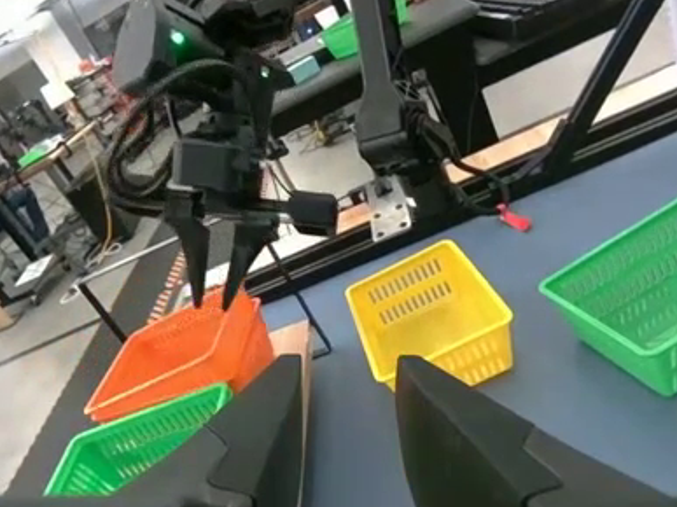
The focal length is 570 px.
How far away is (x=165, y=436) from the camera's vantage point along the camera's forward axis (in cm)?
44.7

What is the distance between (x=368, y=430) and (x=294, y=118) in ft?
2.341

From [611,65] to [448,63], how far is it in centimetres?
42.9

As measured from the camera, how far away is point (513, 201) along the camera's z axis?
0.666 metres

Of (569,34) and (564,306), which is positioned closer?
(564,306)

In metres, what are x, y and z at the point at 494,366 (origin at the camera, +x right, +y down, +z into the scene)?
(0.121, 0.089, 0.451)

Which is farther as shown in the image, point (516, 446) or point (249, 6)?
point (249, 6)

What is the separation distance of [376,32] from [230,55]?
220 mm

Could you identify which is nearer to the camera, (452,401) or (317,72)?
(452,401)

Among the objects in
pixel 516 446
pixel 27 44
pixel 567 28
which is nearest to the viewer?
pixel 516 446

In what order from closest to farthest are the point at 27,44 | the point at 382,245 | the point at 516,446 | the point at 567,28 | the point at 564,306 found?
the point at 516,446, the point at 564,306, the point at 382,245, the point at 567,28, the point at 27,44

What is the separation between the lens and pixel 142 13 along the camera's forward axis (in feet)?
1.337

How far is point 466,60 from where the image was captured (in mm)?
1016

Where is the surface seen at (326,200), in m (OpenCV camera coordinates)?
(-0.010, -0.040, 0.434)

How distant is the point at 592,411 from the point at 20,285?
3951 millimetres

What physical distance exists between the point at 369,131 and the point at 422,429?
22.41 inches

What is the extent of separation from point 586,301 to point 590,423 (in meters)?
0.102

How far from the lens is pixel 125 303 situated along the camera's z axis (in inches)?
122.05

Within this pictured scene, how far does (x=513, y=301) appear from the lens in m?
0.524

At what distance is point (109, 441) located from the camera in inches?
17.62

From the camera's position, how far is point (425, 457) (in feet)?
0.284

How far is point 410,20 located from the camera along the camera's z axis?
109.0 cm

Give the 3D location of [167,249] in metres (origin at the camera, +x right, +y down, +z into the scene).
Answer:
(-1.097, -0.026, 3.549)
